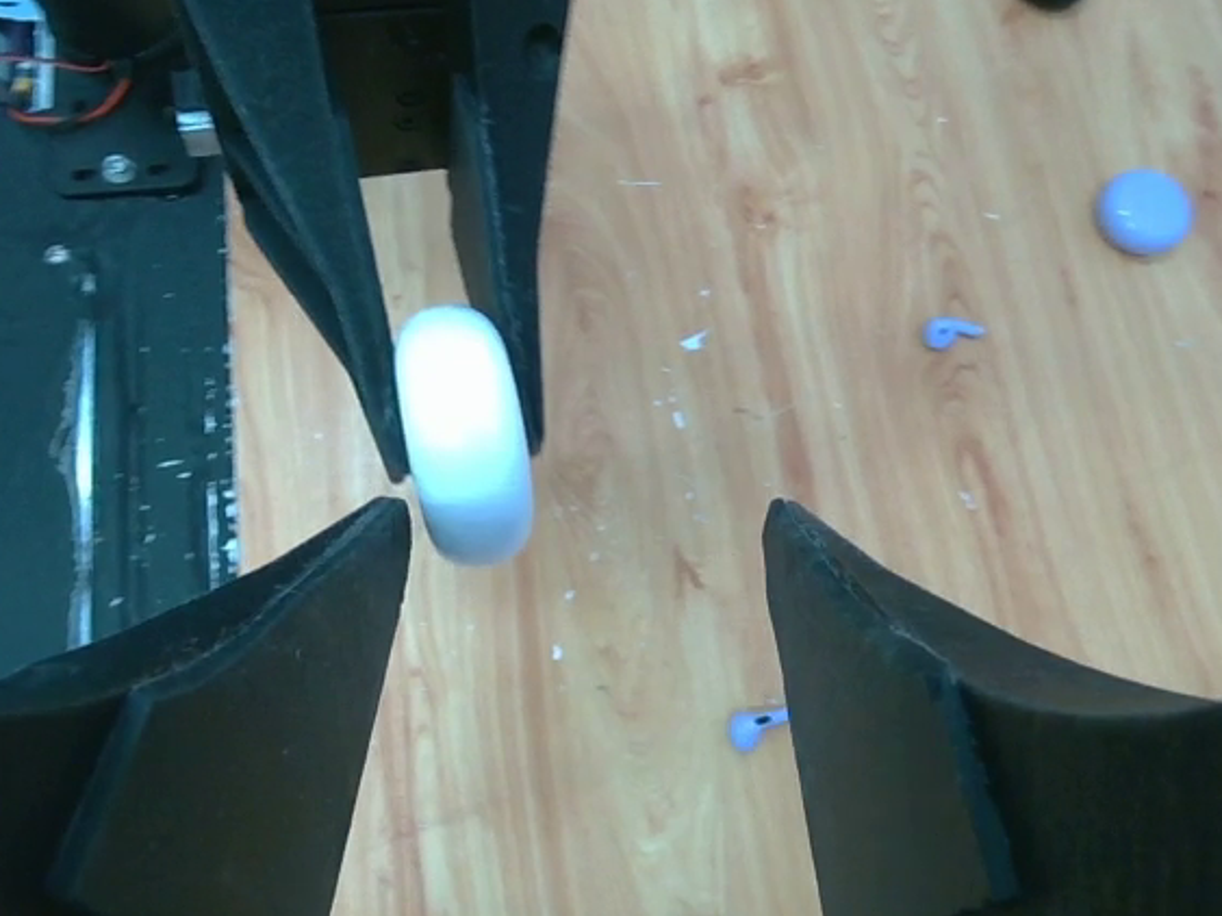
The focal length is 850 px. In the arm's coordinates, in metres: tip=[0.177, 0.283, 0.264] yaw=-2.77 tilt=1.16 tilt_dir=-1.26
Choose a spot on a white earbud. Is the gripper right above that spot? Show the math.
White earbud: at (456, 385)
Spot straight below the gripper: (534, 610)
Error right in the picture ~ -0.023 m
Error up in the picture ~ 0.021 m
Picture right, in the arm's axes = (cos(yaw), sin(yaw)) = (cos(-2.77), sin(-2.77)) = (-0.932, -0.363)
Picture up, in the arm's axes = (-sin(yaw), cos(yaw)) = (0.363, -0.932)
Move = error right * picture right + error up * picture up = -0.023 * (-0.932, -0.363) + 0.021 * (0.363, -0.932) = (0.029, -0.011) m
Target = tip + move = (0.177, 0.283) + (0.029, -0.011) = (0.206, 0.272) m
Length of the move = sqrt(0.029**2 + (-0.011)**2) = 0.031 m
Lined up (within 0.02 m)? 0.031 >= 0.02, so no
